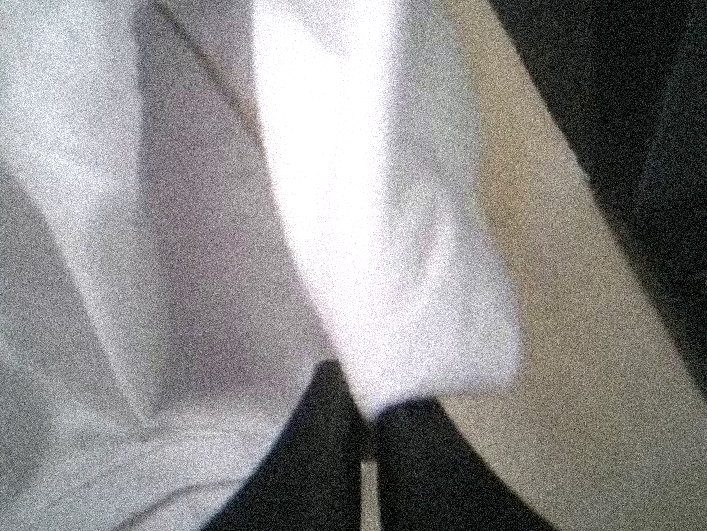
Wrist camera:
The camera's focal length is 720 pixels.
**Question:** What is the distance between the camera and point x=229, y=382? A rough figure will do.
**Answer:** 23cm

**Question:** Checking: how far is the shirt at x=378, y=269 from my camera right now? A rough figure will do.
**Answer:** 11cm

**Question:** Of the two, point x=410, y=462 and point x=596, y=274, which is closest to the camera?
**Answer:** point x=410, y=462

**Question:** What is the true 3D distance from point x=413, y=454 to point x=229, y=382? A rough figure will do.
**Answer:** 15cm

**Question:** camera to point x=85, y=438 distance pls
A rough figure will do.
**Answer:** 23cm

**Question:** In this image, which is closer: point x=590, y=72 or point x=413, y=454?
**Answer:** point x=413, y=454

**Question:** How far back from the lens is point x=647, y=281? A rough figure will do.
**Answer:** 23cm

